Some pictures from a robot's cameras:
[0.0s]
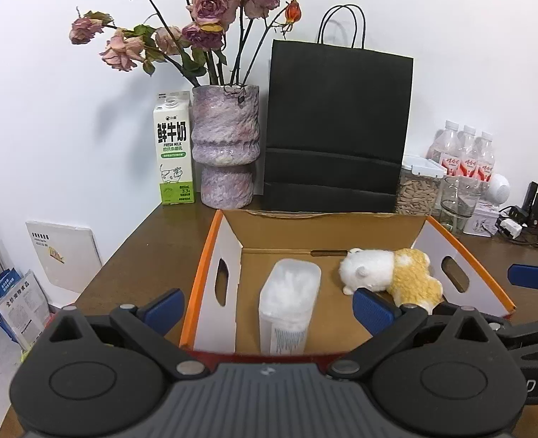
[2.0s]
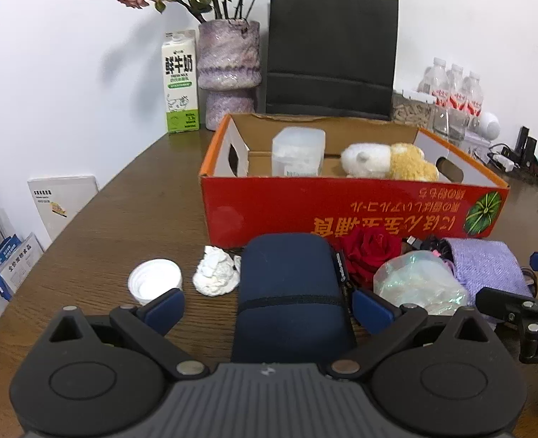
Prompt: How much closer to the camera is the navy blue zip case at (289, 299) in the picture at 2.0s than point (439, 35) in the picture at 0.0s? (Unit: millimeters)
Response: 247 mm

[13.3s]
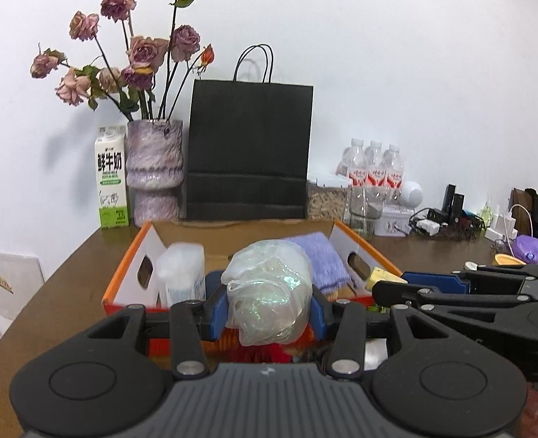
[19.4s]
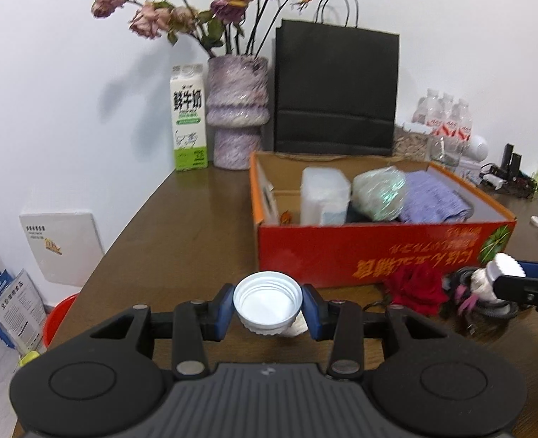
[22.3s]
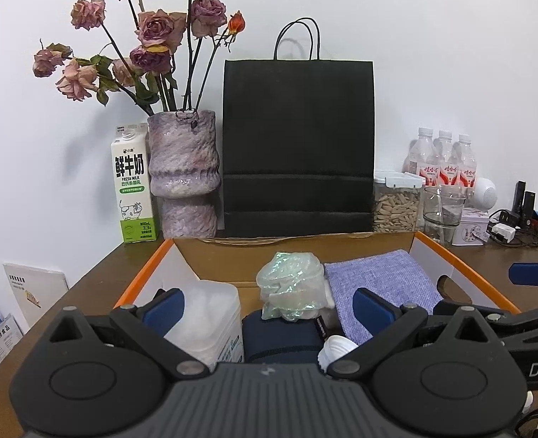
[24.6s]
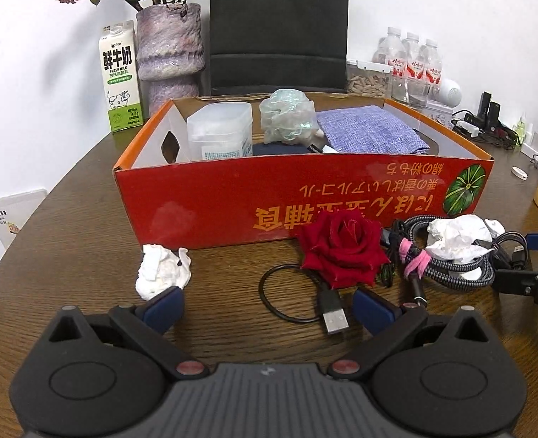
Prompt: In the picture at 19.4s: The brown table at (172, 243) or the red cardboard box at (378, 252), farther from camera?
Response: the brown table

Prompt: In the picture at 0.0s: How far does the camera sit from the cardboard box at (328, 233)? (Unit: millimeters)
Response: about 382 mm

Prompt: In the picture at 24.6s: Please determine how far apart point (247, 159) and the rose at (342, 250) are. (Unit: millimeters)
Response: about 77 mm

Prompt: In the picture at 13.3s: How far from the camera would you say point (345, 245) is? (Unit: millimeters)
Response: about 426 mm

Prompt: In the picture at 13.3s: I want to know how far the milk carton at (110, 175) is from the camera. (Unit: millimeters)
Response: about 515 mm

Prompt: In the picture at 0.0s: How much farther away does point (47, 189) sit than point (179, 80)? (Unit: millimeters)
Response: about 161 mm

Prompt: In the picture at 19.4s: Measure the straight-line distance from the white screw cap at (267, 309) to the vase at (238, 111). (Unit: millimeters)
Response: about 441 mm

